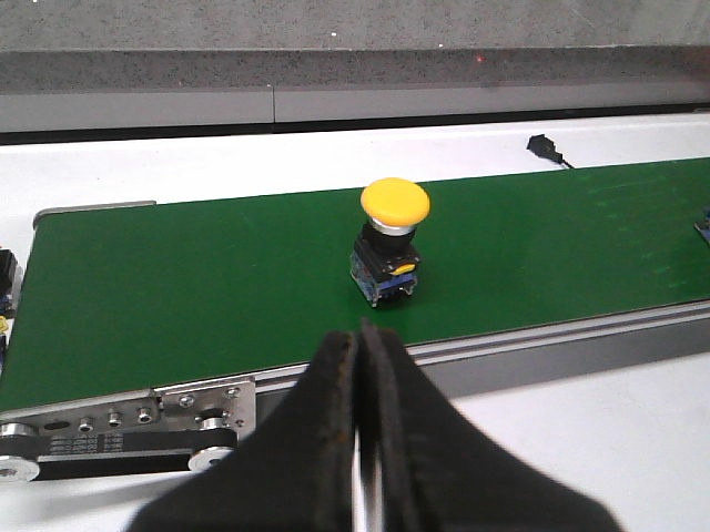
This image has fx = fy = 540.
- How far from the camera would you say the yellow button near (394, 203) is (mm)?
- Close to 287 millimeters.
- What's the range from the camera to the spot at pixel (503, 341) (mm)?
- Somewhere near 336 millimeters.
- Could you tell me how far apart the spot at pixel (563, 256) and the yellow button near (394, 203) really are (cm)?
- It comes to 16.3 centimeters.
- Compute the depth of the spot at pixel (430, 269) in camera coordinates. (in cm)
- The depth is 36.5 centimeters.
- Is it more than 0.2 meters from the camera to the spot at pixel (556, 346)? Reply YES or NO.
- YES
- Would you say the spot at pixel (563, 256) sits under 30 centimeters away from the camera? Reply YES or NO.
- NO
